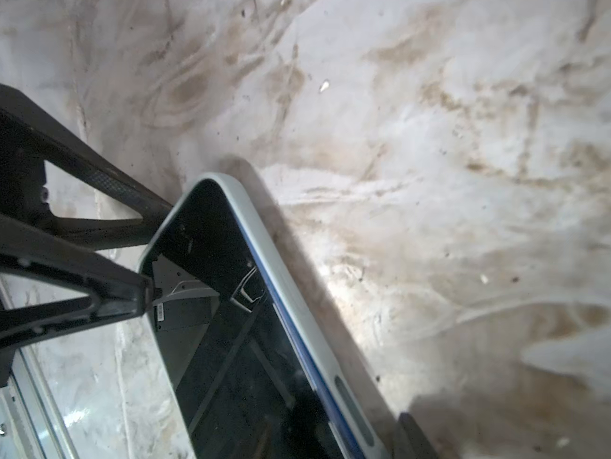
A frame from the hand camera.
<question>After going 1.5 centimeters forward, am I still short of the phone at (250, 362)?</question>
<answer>yep</answer>
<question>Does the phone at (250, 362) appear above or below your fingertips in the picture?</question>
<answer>In the picture, the phone at (250, 362) is above the fingertips.</answer>
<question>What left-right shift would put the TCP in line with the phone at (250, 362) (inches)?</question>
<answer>Looks like 1.2 inches to the left.</answer>
